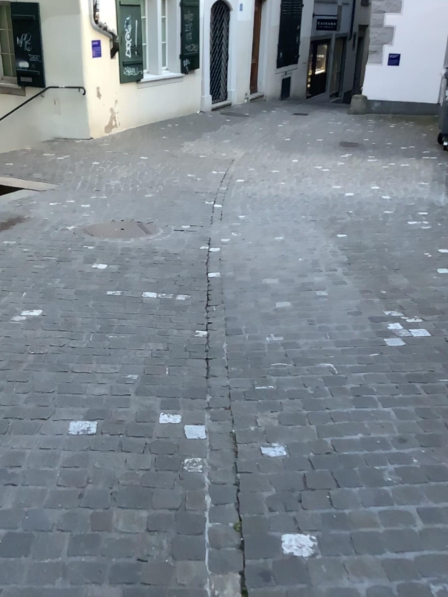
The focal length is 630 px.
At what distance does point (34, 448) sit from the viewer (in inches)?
90.7

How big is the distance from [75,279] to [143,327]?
3.18 feet

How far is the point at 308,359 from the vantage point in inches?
125

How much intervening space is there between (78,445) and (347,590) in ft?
3.60

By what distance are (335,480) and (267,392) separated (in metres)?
0.71

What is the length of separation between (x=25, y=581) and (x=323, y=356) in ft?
6.14

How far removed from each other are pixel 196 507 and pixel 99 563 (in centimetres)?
38

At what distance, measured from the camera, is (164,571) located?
5.82 ft

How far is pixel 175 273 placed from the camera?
4.53 metres

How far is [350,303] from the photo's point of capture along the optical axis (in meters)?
3.94

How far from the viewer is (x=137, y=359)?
3119 mm

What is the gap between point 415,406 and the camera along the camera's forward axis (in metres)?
2.67

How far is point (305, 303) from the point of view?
3961 mm

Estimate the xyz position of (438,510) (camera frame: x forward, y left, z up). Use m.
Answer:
(2.02, -0.68, -0.67)

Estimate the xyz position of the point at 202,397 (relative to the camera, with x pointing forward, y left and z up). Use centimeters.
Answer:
(277, 9, -43)

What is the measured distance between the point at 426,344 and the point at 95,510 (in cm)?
201

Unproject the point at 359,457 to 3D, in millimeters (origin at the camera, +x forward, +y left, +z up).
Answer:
(2315, -493, -578)

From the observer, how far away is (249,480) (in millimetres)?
2188
